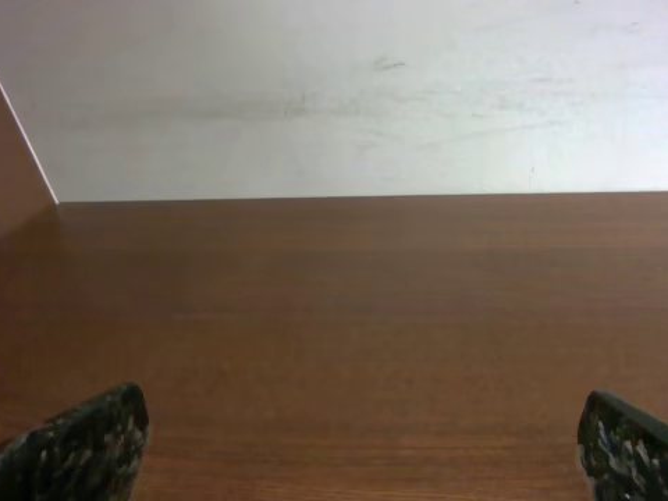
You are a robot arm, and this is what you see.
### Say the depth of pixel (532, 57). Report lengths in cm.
51.2

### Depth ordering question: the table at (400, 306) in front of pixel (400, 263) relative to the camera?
yes

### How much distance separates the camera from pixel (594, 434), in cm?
8.7

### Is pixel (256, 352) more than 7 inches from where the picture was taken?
yes

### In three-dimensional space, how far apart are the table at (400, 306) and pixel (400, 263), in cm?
7.5

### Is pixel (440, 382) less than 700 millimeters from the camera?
yes

